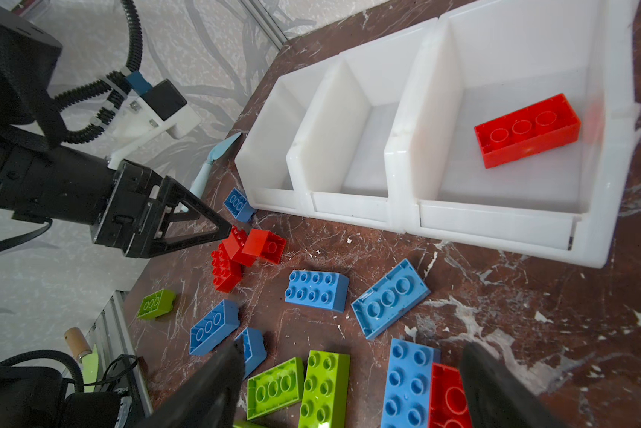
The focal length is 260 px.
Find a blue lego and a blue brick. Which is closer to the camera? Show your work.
Blue lego: at (218, 324), depth ≈ 30.5 cm
Blue brick: at (399, 289), depth ≈ 21.7 cm
Comparison: 21.7 < 30.5
Closer: blue brick
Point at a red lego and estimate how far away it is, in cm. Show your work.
Position in the image: (539, 128)
Endpoints: (521, 109), (535, 154)
Size in pixels = sqrt((535 - 521)^2 + (154 - 109)^2) = 47 px
Physical size ≈ 3.6 cm
Distance = focal length * physical size / size in pixels = 260 * 3.6 / 47 = 19.9 cm
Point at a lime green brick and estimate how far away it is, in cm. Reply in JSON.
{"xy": [273, 387], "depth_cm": 24.3}
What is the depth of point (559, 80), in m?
0.224
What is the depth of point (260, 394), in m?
0.245
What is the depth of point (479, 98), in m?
0.259
